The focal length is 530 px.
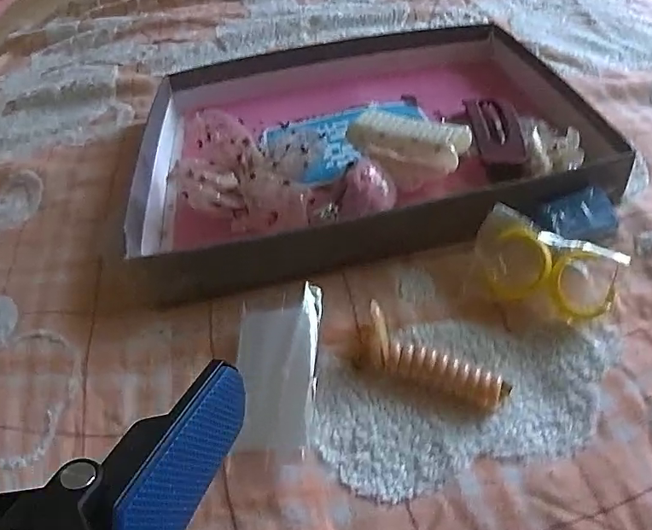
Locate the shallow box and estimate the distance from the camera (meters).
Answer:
(369,238), 0.275 meters

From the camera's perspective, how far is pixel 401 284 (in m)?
0.28

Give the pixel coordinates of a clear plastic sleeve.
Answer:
(281,370)

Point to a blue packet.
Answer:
[578, 212]

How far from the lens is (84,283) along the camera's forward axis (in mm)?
306

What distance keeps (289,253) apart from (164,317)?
3.18 inches

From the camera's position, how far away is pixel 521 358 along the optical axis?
9.72 inches

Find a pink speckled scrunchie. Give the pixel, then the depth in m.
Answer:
[225,173], 0.319 m

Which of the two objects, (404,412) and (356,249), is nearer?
(404,412)

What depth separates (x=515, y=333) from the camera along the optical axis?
0.26 metres

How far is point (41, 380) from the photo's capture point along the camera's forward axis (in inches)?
10.24

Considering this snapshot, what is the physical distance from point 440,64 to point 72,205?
333mm

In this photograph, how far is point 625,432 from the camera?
0.21 metres

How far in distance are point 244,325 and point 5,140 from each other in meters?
0.38

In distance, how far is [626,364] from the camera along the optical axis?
23.1 cm

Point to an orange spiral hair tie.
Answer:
[428,358]

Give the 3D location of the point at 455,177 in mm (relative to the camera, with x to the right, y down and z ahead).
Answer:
(82, -56, 325)

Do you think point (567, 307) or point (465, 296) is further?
point (465, 296)

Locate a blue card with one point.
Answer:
(328, 142)

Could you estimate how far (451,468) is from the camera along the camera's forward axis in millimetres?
214

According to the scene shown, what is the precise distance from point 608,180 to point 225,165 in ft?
0.78

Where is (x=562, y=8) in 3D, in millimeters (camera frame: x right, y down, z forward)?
(278, -316, 541)

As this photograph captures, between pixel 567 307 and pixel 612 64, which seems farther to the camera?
pixel 612 64
